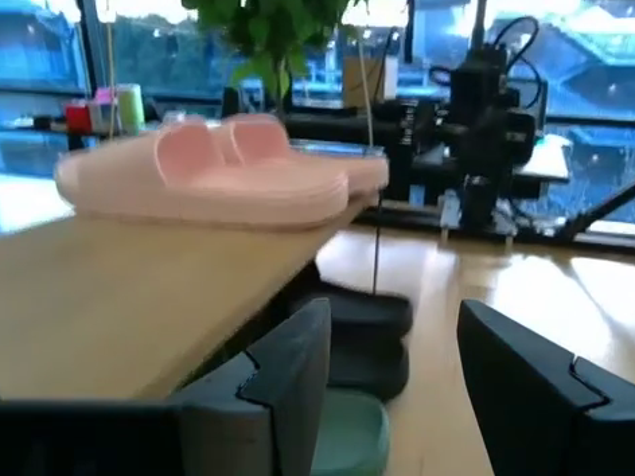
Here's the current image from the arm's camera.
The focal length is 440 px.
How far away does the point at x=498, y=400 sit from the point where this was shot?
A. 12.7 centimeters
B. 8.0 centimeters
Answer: B. 8.0 centimeters
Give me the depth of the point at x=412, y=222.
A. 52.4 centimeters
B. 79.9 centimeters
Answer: B. 79.9 centimeters
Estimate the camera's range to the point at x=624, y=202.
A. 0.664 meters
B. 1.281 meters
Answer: A. 0.664 meters
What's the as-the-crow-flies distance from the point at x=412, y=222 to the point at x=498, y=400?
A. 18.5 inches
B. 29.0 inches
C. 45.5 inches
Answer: B. 29.0 inches
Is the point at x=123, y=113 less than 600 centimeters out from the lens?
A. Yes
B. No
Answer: A. Yes
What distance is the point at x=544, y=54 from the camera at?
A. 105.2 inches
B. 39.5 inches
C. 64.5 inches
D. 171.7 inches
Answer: A. 105.2 inches
